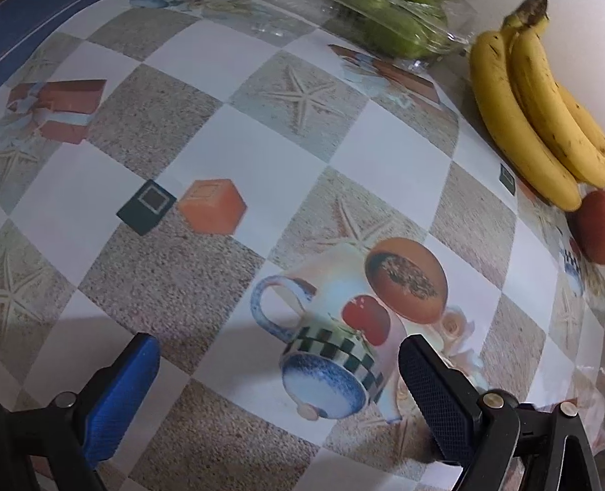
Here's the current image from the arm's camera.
**What's the depth of the point at <236, 194> in this frame?**
5.5 in

**Depth of the point at <329, 268> from the viewer?**
5.5 in

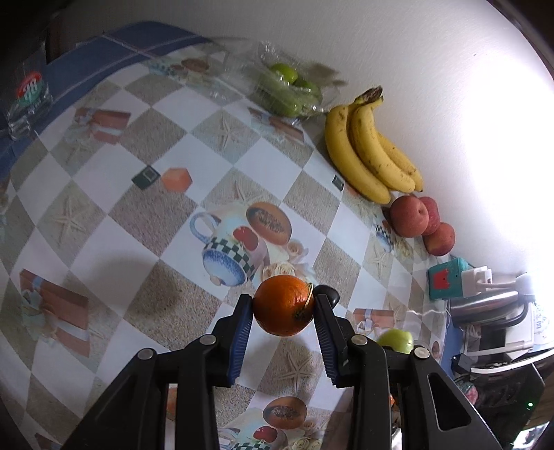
**What's the depth of the point at <173, 140> in this frame?**
7.3 in

**Depth of the point at <438, 200> from the viewer?**
14.8 in

